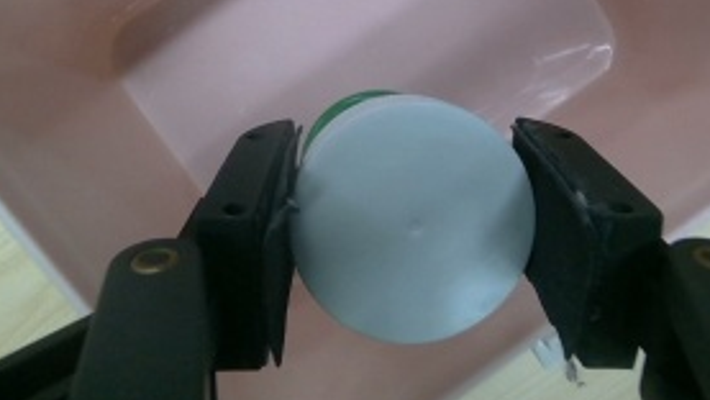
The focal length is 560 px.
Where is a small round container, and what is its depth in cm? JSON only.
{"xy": [413, 229], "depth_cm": 9.0}
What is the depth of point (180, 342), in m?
0.056
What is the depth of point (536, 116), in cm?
27.0
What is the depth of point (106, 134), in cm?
20.1
